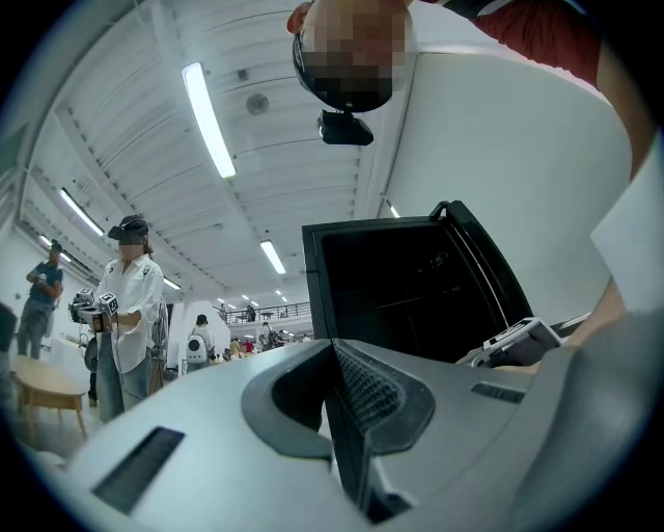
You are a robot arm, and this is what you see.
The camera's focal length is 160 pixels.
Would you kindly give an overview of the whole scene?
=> The camera looks out over a grey gripper toward a black, box-like object in a large white room with long ceiling lights. A person with a pixelated face leans in at the top, and on the left someone in a white shirt and headset holds a handheld device. More people, a small round wooden table and a railing can be seen farther back.
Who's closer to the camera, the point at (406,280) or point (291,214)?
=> point at (406,280)
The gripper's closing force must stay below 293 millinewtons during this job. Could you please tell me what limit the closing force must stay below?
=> The closing force must stay below 293 millinewtons.
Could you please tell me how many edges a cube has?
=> Twelve edges
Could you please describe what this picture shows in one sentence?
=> A fisheye view over a grey gripper with dark jaws shows a black, box-like object in a bright white hall, with several people around, including one leaning in from the top.
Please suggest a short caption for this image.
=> Gripper's view of a busy white hall
